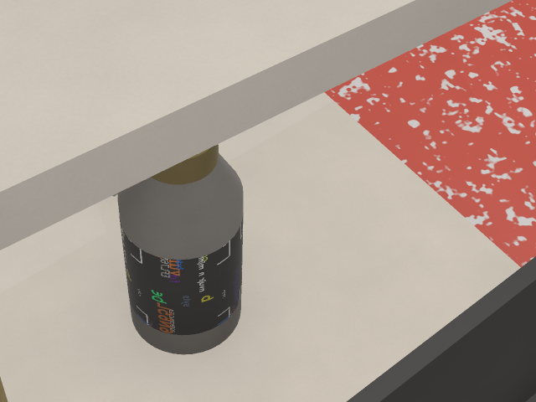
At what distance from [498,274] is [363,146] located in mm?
101

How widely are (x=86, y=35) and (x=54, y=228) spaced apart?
27.1 centimetres

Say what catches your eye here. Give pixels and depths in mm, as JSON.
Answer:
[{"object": "bottle", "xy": [184, 253], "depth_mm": 389}]

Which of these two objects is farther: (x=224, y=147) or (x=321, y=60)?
(x=224, y=147)

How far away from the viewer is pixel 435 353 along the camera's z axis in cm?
32.1

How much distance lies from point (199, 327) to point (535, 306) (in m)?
0.14

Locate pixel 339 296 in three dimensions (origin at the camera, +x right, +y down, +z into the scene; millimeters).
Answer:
(33, 44, 464)

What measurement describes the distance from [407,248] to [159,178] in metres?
0.16

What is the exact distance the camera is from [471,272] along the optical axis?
18.74 inches

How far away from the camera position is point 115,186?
215 mm

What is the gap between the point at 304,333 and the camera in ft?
1.48

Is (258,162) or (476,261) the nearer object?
(476,261)

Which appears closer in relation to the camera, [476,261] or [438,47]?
[476,261]

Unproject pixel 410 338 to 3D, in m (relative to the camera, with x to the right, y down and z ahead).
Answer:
(0.063, 0.061, 0.450)

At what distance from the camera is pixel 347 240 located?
48.7 centimetres

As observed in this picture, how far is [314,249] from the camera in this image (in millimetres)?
482

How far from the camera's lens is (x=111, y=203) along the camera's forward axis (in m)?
0.50

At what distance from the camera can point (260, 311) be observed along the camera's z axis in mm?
457
